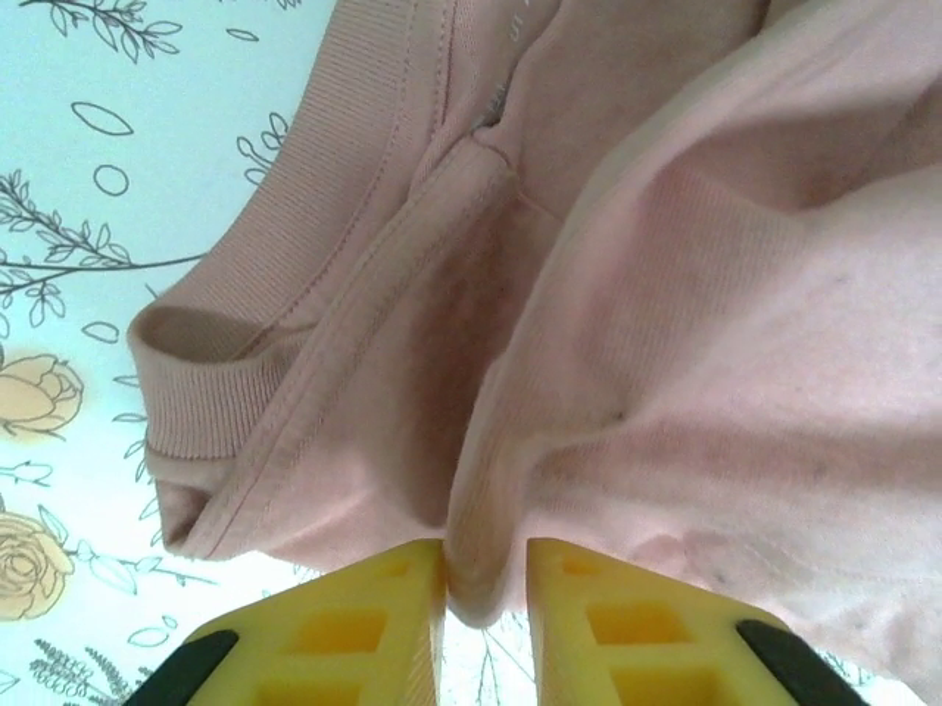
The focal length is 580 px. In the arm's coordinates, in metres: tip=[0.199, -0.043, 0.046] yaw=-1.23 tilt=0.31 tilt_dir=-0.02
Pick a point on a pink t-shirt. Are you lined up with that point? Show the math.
Pink t-shirt: pixel (663, 368)
Going straight down, the gripper lands at: (487, 563)
Offset right in the image ≈ 0.035 m
Offset up in the image ≈ 0.029 m
Image right, in the arm's axes = (cos(yaw), sin(yaw)) = (cos(-1.23), sin(-1.23)) = (0.334, -0.942)
Image up, in the arm's axes = (-sin(yaw), cos(yaw)) = (0.942, 0.334)
Move = offset right × image right + offset up × image up = 0.035 × (0.334, -0.942) + 0.029 × (0.942, 0.334) = (0.039, -0.023) m
Goal = tip + move = (0.199, -0.043) + (0.039, -0.023) = (0.238, -0.066) m
Length of the move = √(0.039² + (-0.023)²) = 0.045 m
Lined up (within 0.02 m)? 0.045 ≥ 0.02, so no
